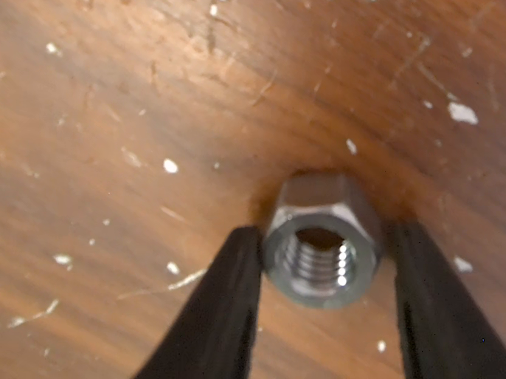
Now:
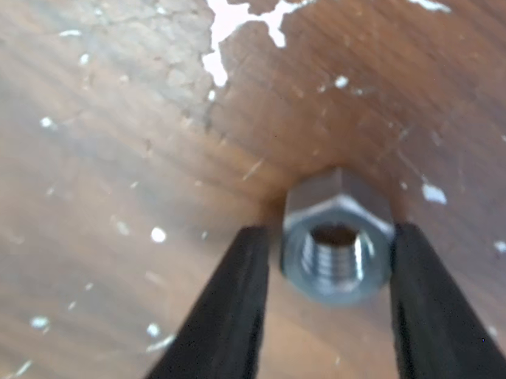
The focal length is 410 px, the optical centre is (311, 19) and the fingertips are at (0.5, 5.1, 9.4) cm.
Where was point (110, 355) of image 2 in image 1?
[133, 294]
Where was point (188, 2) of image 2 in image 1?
out of view
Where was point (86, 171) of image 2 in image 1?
[94, 99]
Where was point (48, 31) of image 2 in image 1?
out of view
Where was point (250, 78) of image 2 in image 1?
out of view
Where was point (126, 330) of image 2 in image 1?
[146, 268]
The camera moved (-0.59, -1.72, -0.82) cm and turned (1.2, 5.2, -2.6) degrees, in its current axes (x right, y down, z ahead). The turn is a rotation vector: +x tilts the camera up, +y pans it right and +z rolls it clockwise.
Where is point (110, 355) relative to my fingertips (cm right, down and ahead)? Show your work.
Same point in image 1: (133, 294)
Lens distortion: small, but non-square pixels can throw off triangulation
Depth: about 10.8 cm
Right of the camera: about -5.4 cm
Down from the camera: about 8.3 cm
Offset = (right, down, depth) - fingertips = (-5.4, 8.3, 10.8) - (0.5, 5.1, 9.4) = (-5.9, 3.2, 1.4) cm
Is that point where the fingertips would close? no
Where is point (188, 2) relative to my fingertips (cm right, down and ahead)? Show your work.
Same point in image 1: out of view, so can't triangulate
Depth: about 8.7 cm
Right of the camera = (x - centre x) * depth / focal length = (188 - 311) * 8.7 / 410 = -2.6 cm
Down from the camera = (y - centre y) * depth / focal length = (2 - 19) * 8.7 / 410 = -0.4 cm
Offset = (right, down, depth) - fingertips = (-2.6, -0.4, 8.7) - (0.5, 5.1, 9.4) = (-3.1, -5.5, -0.7) cm
Is that point where the fingertips would close? no
